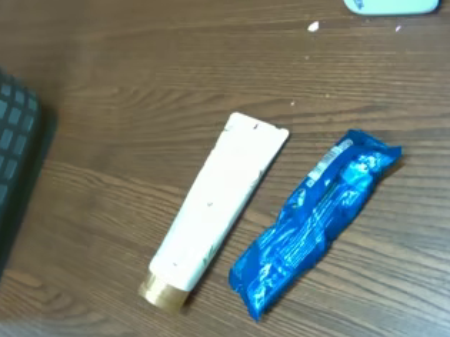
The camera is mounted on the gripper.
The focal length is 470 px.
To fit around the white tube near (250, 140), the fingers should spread 5.5cm.
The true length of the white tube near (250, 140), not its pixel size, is 21.1cm.
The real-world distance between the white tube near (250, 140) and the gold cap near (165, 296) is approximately 17.8cm.
